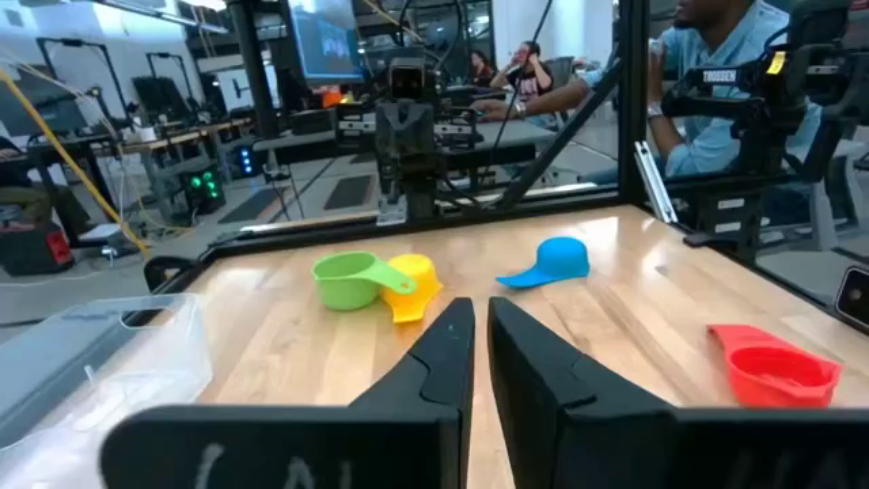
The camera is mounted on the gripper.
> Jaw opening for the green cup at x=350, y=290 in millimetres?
~94 mm
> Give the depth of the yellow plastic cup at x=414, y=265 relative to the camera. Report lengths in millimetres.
~531 mm
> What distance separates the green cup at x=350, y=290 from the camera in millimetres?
~511 mm
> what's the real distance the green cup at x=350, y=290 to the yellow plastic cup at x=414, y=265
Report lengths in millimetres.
~81 mm
